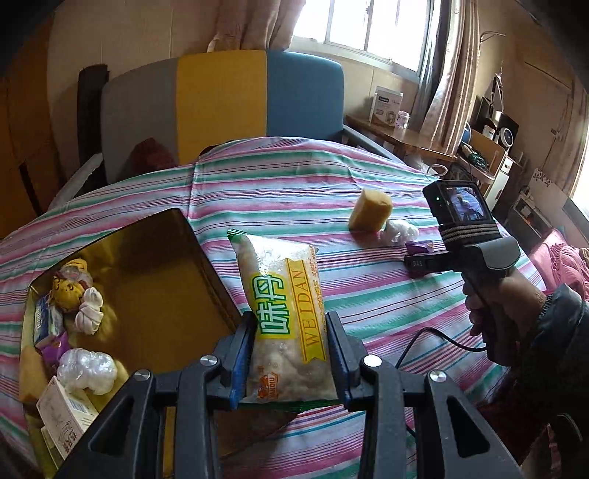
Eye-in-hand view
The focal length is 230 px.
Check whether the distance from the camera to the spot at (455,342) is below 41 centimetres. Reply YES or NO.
YES.
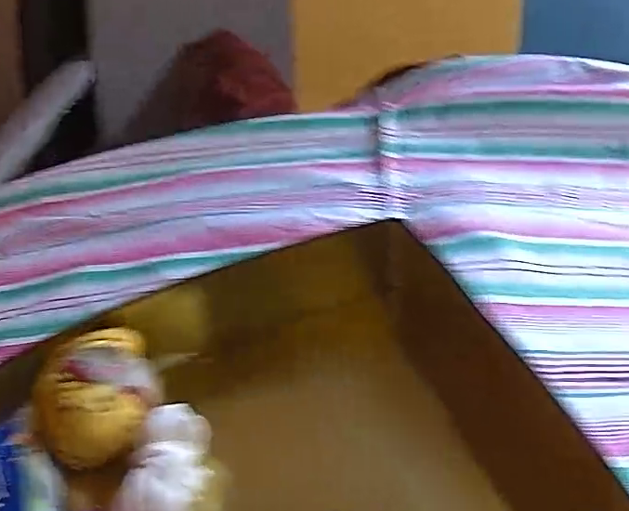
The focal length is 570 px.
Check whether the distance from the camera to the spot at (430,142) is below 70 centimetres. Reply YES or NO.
YES.
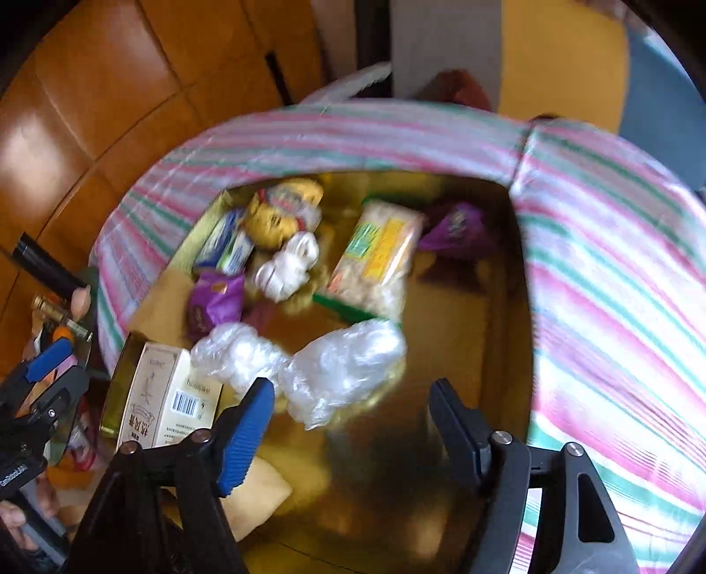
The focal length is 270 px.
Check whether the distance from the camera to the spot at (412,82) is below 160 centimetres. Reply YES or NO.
YES.
